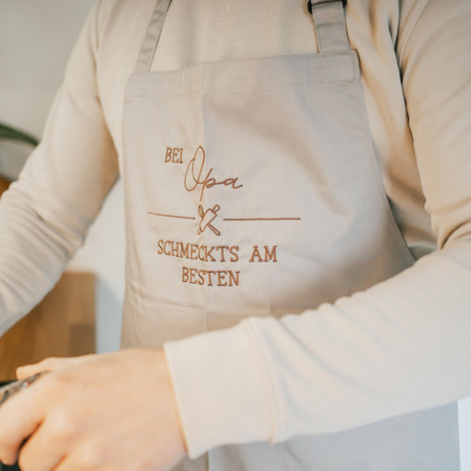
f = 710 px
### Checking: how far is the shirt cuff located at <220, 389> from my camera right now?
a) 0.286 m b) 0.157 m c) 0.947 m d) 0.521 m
d

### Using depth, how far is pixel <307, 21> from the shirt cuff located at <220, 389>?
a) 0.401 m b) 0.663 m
a

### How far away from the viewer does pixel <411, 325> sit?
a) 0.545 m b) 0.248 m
a

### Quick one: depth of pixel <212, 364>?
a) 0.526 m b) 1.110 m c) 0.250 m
a

